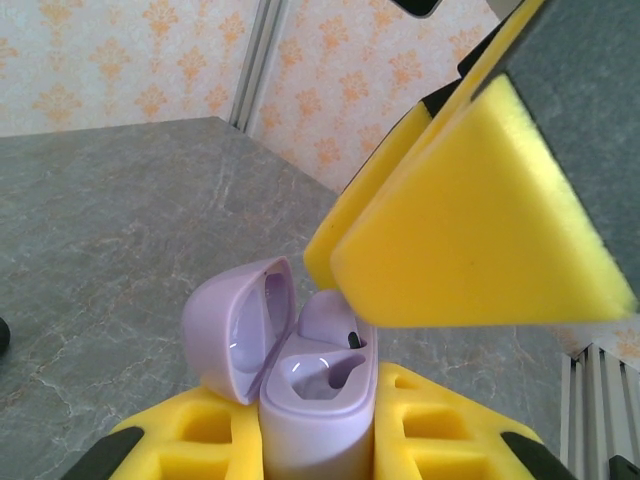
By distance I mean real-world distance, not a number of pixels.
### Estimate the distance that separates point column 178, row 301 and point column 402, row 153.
approximately 0.313 meters

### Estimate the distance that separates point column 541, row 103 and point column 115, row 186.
approximately 0.509 meters

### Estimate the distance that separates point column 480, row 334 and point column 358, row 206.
approximately 0.462 meters

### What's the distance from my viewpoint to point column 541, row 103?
approximately 0.048 meters

